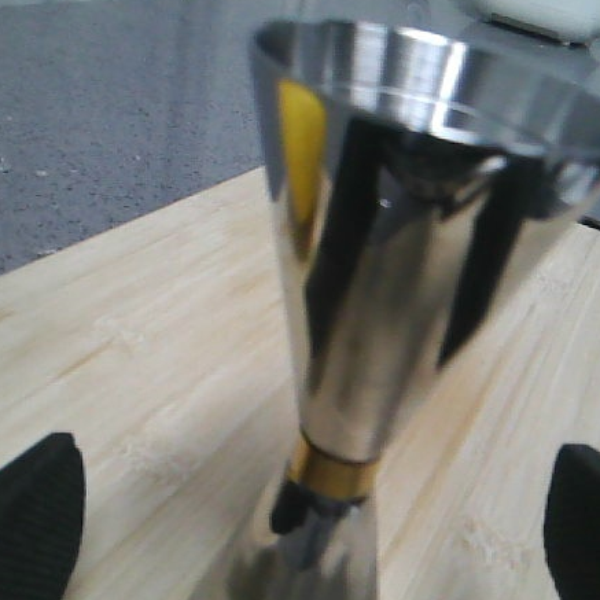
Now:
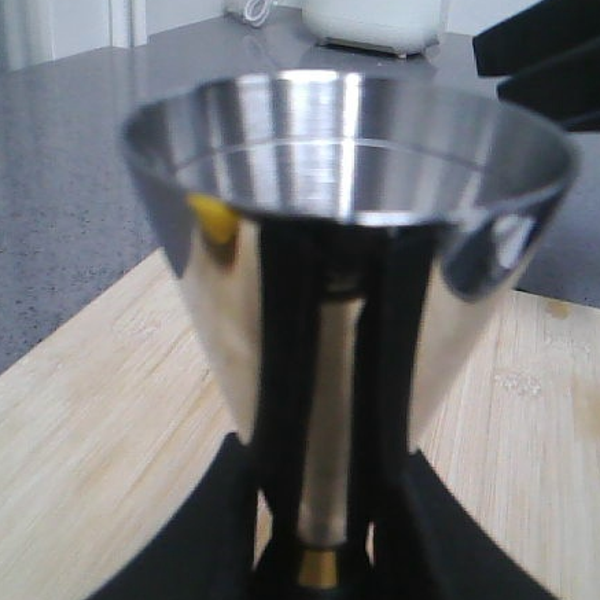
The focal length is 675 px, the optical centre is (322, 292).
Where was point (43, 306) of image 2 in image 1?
[206, 173]
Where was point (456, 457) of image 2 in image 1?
[567, 354]
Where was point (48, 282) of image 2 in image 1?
[212, 156]
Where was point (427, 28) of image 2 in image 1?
[599, 18]
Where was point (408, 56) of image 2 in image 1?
[571, 45]
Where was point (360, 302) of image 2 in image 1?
moved
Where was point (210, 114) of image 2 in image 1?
moved
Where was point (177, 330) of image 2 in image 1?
hidden
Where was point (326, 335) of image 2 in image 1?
moved
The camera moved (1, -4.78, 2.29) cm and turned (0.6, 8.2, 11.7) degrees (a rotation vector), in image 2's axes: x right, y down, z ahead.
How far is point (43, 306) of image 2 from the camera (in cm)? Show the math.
In image 1: (206, 173)
Lens distortion: small
Corrected for the turn = (206, 173) rotated by (-0.6, -8.2, -11.7) degrees = (82, 213)
Shift in y = 213 - 306 = -93 px
Pixels from centre = 213 - 292 = -79 px
Depth = (focal length · move down - pixels from centre · move ahead) / shift = (675 · (-4.78) - (-79) · 2.29) / (-93) = (-3226.5 - (-180.91)) / (-93) = -3045.59 / (-93) = 32.7 cm
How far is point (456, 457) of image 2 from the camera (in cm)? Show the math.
In image 1: (567, 354)
Lens distortion: small
Corrected for the turn = (567, 354) rotated by (-0.6, -8.2, -11.7) degrees = (471, 319)
Shift in y = 319 - 457 = -138 px
Pixels from centre = 319 - 292 = 27 px
Depth = (focal length · move down - pixels from centre · move ahead) / shift = (675 · (-4.78) - 27 · 2.29) / (-138) = (-3226.5 - 61.83) / (-138) = -3288.33 / (-138) = 23.8 cm
